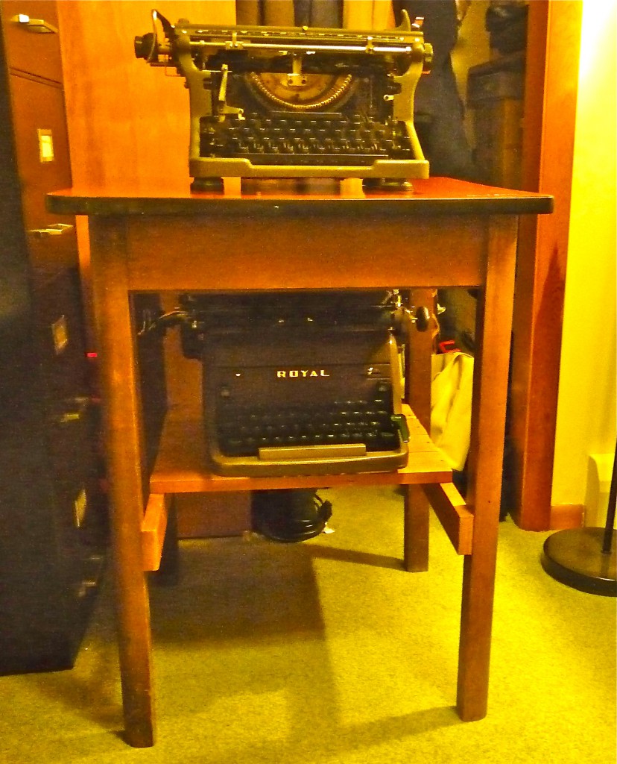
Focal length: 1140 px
Operator: Tell me the actual length of the table leg located at [124, 470]. No need to be exact.
Robot: Approximately 2ft.
Operator: For a 0.09ft opening, is the table leg located at [124, 470] narrow enough? Write 1 for yes and 0 for no.
Robot: 0
Operator: Check which is bigger: the typewriter keyboard located at [305, 139] or the table top.
Robot: The table top.
Operator: Report the depth value at the typewriter keyboard located at [305, 139]. No need to be exact.
Robot: Approximately 5ft.
